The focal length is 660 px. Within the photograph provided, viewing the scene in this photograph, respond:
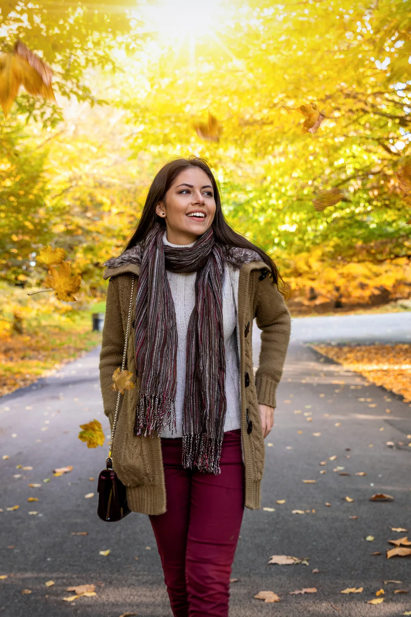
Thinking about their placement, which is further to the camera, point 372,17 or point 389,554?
point 372,17

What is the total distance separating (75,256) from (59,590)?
49.6 ft

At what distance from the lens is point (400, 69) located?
4.92m

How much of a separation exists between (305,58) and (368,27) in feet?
2.72

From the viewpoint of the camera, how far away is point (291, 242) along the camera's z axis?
40.3 ft

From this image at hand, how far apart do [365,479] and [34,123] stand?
12543mm

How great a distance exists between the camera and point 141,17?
21.9 feet

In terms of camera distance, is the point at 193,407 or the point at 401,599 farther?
the point at 401,599

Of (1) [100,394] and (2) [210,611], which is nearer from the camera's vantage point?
(2) [210,611]

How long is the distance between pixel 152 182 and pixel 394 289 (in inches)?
1342

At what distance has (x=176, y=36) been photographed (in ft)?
27.2

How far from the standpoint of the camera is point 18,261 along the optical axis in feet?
46.4

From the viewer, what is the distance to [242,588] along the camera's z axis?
11.9ft

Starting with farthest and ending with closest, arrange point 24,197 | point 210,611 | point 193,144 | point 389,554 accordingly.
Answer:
point 24,197, point 193,144, point 389,554, point 210,611

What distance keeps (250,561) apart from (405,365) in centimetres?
1085

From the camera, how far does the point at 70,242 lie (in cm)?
1822

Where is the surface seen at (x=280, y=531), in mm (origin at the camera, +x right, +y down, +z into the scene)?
(520, 1535, 4520)

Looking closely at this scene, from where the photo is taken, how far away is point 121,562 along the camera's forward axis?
4043mm

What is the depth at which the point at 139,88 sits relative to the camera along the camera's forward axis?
11688 millimetres

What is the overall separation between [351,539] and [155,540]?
1.32 metres

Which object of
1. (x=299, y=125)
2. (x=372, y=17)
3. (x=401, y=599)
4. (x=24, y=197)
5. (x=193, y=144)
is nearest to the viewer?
(x=401, y=599)

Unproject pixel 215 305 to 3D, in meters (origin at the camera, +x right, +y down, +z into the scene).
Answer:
(0.04, -0.01, 2.48)

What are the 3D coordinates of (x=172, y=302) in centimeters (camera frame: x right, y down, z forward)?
(-13, -2, 253)
